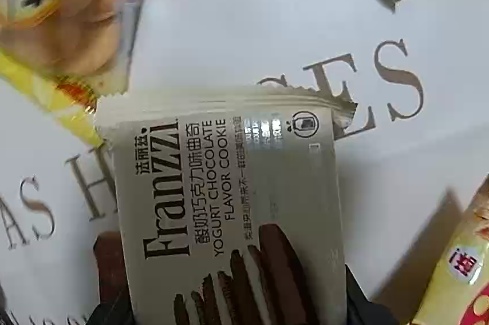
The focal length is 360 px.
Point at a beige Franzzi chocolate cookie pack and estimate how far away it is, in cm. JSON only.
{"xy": [229, 197], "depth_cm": 8.4}
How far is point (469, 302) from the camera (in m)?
0.108
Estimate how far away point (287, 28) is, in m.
0.128
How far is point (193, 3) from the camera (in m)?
0.130
